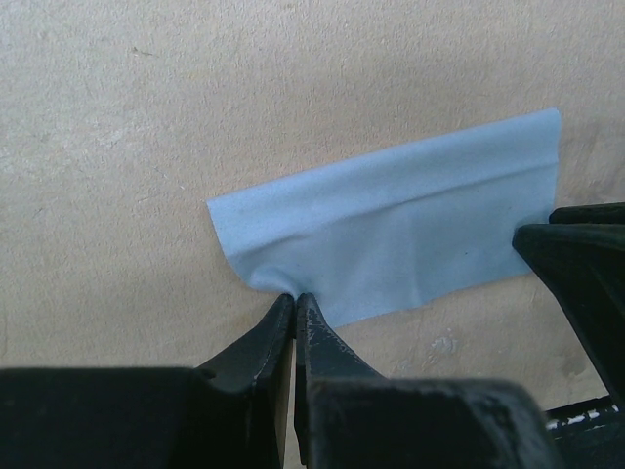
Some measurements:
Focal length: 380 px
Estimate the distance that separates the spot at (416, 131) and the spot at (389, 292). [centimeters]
6.5 cm

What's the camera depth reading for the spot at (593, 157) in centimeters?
16.0 cm

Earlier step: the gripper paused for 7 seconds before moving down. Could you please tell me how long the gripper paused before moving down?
7 seconds

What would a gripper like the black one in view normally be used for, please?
Grasping and holding objects

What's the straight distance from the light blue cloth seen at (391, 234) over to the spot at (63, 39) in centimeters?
12.9 cm

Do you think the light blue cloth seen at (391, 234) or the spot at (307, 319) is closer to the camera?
the spot at (307, 319)

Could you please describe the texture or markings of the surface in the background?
The surface is a plain tan colour with a fine, speckled grain.

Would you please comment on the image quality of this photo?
The picture is slightly soft and a little grainy.

